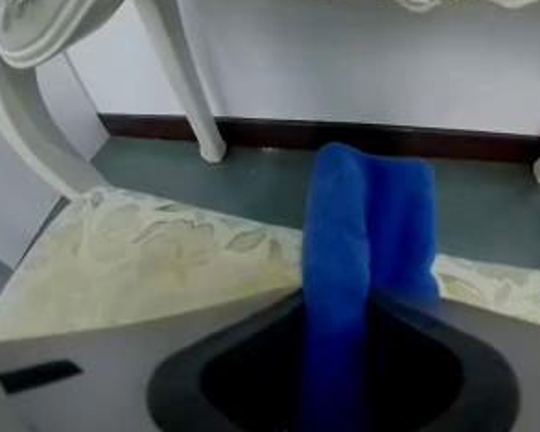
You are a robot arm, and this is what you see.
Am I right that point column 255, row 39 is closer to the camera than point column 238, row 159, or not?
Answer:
Yes.
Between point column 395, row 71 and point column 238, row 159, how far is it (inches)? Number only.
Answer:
19.8
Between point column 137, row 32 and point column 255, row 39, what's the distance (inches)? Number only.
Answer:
13.5
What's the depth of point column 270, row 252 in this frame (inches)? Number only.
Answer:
5.7
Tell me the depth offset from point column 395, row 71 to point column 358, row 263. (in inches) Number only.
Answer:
-15.9
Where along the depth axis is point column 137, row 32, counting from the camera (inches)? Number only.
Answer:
24.7
